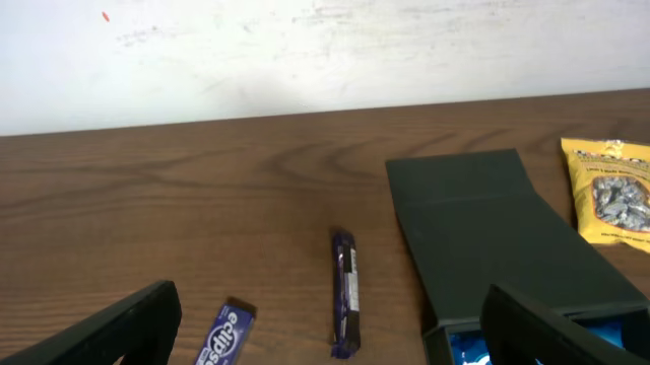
<question>What's the 3D distance pixel 557,287 to pixel 581,267? (in inches) No need to be exact. Answer in a sentence.</question>
<answer>Taking depth into account, pixel 557,287 and pixel 581,267 are 2 inches apart.</answer>
<question>Does the camera see pixel 269,233 from a shorter distance than pixel 209,88?</question>
<answer>Yes.</answer>
<question>is pixel 486,199 behind pixel 557,287 depth-wise</question>
<answer>Yes.</answer>
<question>Camera-to-pixel 414,123 range? (in inches) No need to be exact. Answer in a sentence.</question>
<answer>Seen from the camera, pixel 414,123 lies at a depth of 21 inches.</answer>
<question>Which object, pixel 581,267 or pixel 507,310, has more distance to the camera? Answer in a sentence.</question>
<answer>Of pixel 581,267 and pixel 507,310, the one with the larger depth is pixel 581,267.</answer>
